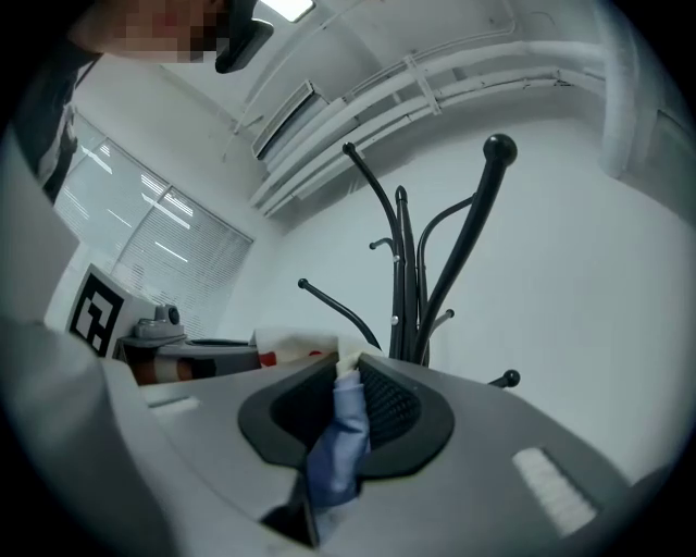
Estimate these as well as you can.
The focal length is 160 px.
Question: What's the distance between the surface at (454, 189) and the surface at (352, 209)? A rough figure will do. Use a full sentence.
Answer: The surface at (454, 189) and the surface at (352, 209) are 0.7 m apart.

Question: Estimate how far the surface at (256, 169) lies from the surface at (373, 296) in the physical scene. A rough figure will do. Use a full sentence.
Answer: From the surface at (373, 296) to the surface at (256, 169) it is 2.3 m.

Question: Checking: how far is the surface at (352, 209) from my camera right now? A rough figure will do. Tell me briefly.
Answer: The camera depth at the surface at (352, 209) is 1.2 m.

Question: How far apart, point to point, are the surface at (308, 224) and the surface at (326, 237)? A rough figure will do. Use a full sentence.
Answer: In the real scene, the surface at (308, 224) and the surface at (326, 237) are separated by 0.5 m, point to point.

Question: How far is the surface at (222, 357) from where the picture was taken? A rough figure will do. Use a full sentence.
Answer: The distance between the lens and the surface at (222, 357) is 0.1 m.

